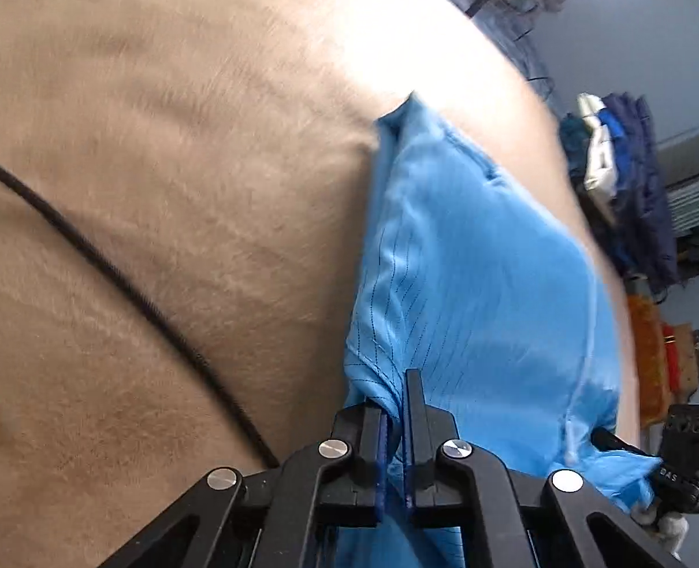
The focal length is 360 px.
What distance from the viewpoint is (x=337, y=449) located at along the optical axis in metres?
0.078

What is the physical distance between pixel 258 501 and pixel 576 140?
73.1 cm

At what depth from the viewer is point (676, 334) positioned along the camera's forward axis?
1.482 meters

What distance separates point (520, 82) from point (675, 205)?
198.2 cm

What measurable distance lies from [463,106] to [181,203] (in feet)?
0.934

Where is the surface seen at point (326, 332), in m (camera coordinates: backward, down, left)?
(-0.144, 0.019, 0.009)

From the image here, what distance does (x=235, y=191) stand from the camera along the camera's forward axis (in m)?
0.134

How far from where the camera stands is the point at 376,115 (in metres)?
0.205

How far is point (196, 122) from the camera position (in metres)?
0.129

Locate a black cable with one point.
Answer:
[102,264]

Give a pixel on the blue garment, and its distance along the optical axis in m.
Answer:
[477,282], 0.166 m

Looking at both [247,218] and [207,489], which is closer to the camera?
[207,489]

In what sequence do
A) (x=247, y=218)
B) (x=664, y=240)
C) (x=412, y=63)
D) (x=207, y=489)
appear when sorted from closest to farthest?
(x=207, y=489)
(x=247, y=218)
(x=412, y=63)
(x=664, y=240)

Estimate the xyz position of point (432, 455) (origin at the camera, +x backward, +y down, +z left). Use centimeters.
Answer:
(-7.7, 4.1, -1.9)

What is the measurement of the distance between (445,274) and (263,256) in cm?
8.0

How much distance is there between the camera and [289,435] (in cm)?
12.0

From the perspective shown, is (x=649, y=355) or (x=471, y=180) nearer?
(x=471, y=180)

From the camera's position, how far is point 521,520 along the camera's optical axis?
50mm

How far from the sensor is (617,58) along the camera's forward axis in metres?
1.162
